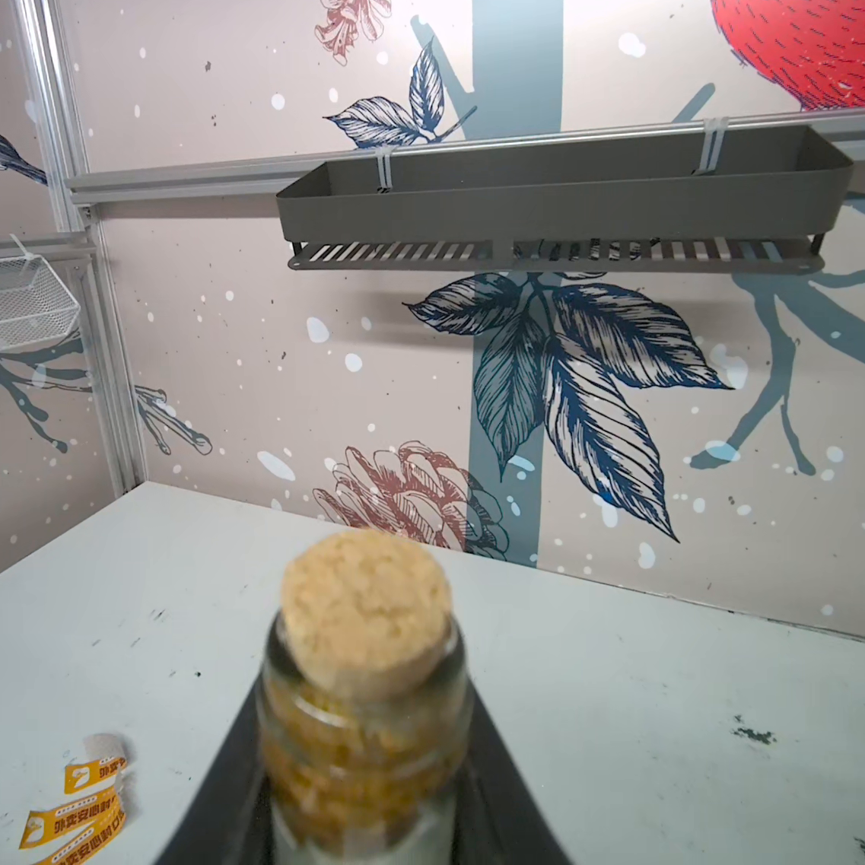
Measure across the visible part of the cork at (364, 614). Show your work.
Real span ≈ 2.2 cm
Opposite edges: (281, 622), (453, 607)
Apparent span = √((453 - 281)² + (622 - 607)²) = 173 px
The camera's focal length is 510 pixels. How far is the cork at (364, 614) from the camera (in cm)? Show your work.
Distance from the camera = focal length × real span / apparent span = 510 × 2.2 / 173 = 6.5 cm
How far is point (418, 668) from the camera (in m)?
0.062
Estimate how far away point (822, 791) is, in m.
0.360
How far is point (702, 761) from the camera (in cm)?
38.2
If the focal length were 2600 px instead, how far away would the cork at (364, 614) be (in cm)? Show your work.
Distance from the camera = focal length × real span / apparent span = 2600 × 2.2 / 173 = 33.1 cm
